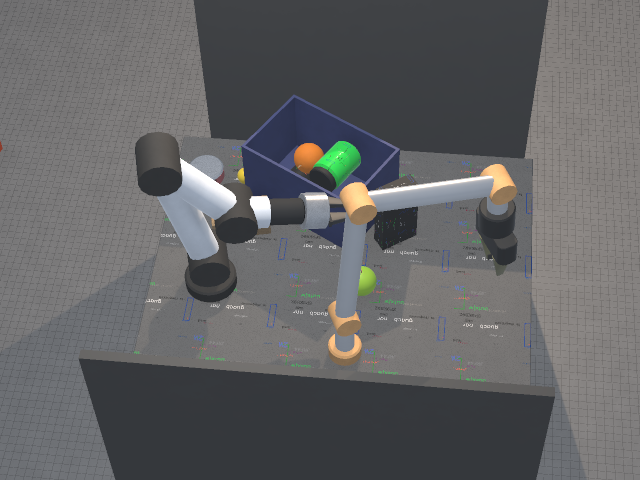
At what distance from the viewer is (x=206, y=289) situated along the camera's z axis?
288.8cm

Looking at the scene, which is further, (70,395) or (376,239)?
(70,395)

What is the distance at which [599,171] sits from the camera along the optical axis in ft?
13.239

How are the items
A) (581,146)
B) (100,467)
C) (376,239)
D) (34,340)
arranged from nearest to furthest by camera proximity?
1. (376,239)
2. (100,467)
3. (34,340)
4. (581,146)

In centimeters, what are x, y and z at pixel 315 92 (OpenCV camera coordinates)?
(-1.2, -39.4, 348.7)

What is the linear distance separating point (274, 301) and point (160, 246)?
311 mm

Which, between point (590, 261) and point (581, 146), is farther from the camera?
point (581, 146)

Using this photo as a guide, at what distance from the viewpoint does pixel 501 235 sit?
2610mm

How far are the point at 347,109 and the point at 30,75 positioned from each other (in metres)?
1.341

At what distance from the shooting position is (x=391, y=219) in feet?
9.567

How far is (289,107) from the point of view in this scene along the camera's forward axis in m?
3.065

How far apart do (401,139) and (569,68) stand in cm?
98.2

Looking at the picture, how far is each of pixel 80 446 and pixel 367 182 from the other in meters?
1.162

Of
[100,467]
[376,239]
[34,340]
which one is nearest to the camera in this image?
[376,239]

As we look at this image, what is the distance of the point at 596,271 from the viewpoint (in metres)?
3.798

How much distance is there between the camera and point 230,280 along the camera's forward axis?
114.27 inches

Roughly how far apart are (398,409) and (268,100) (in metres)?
1.324

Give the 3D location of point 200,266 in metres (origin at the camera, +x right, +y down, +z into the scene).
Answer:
(-0.257, 0.057, 2.814)

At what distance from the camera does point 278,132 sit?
307.8 cm

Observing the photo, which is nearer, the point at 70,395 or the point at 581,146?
the point at 70,395

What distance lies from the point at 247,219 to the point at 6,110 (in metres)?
1.830

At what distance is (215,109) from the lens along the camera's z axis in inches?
140.97

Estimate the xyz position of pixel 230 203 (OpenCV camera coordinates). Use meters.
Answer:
(-0.184, -0.075, 2.691)
